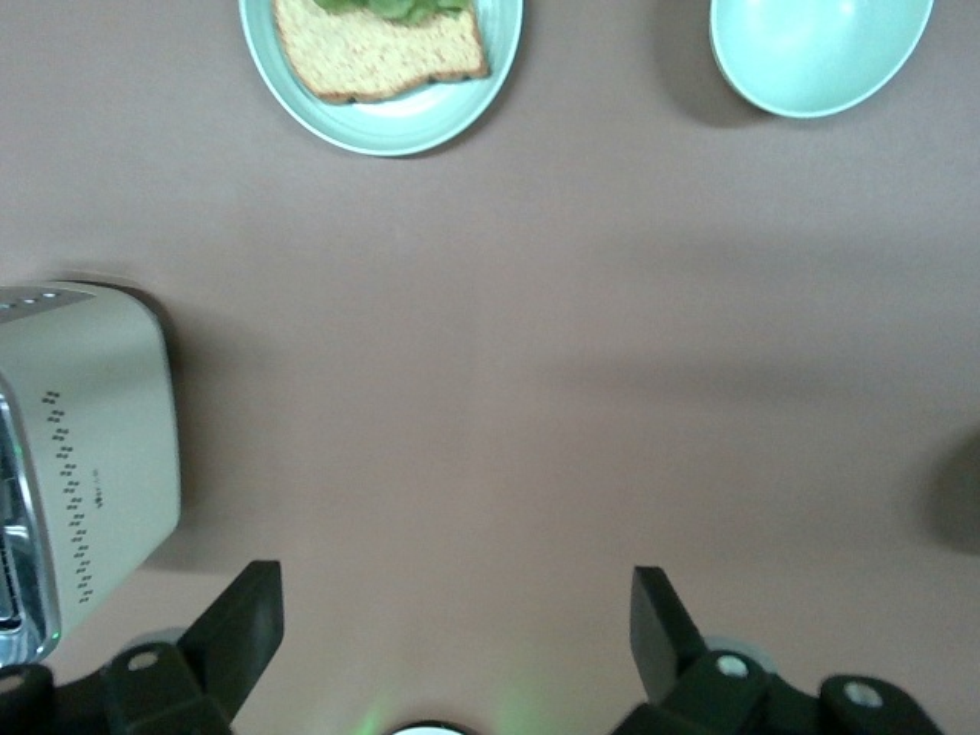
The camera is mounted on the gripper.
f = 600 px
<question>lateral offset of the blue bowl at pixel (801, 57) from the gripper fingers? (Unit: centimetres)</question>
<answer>Right by 23 centimeters</answer>
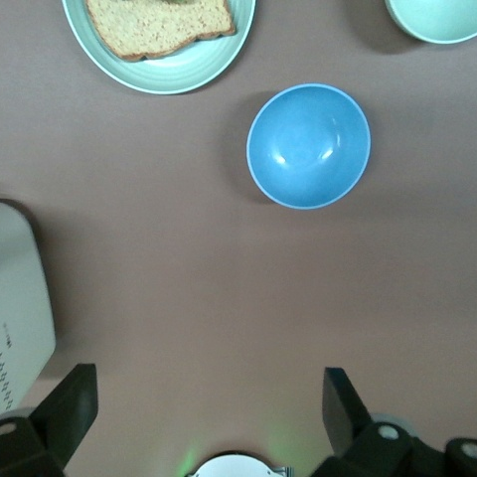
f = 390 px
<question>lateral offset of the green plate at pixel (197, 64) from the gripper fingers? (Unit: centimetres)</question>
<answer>Left by 3 centimeters</answer>
